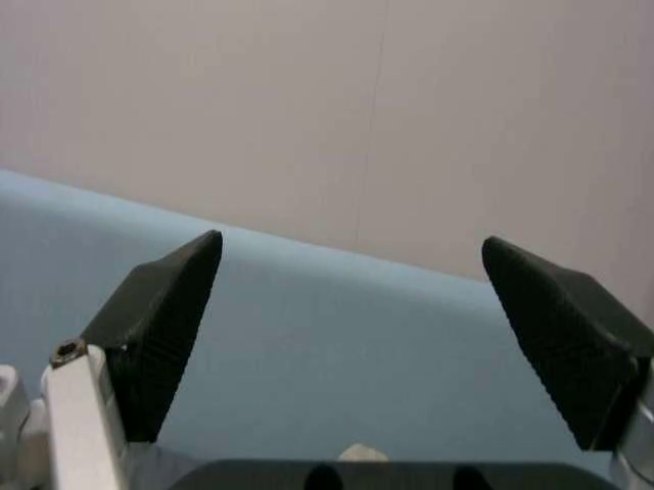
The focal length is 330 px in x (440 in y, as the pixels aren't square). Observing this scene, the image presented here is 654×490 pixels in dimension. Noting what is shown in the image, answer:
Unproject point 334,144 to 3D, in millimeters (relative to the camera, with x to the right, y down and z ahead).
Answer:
(27, -181, 774)

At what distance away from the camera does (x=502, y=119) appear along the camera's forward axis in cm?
75.7

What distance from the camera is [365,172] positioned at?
779mm

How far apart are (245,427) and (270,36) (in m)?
0.644

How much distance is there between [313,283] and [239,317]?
15.9cm

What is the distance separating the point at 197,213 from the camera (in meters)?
0.796

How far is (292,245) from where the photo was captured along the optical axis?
0.708 metres

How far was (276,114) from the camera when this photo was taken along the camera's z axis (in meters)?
0.770

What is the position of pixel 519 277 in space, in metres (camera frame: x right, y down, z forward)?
(0.062, 0.007, 0.104)

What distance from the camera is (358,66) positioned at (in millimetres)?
754

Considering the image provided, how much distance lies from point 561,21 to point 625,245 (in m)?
0.423

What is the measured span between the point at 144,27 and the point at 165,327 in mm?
861

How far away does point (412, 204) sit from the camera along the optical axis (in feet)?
2.570

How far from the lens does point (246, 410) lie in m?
0.678

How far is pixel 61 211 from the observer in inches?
26.84

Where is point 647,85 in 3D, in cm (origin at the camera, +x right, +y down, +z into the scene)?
(73.1, -27.5, 74.1)

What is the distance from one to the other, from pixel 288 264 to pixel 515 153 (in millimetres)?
559

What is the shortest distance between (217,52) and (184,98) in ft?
0.363
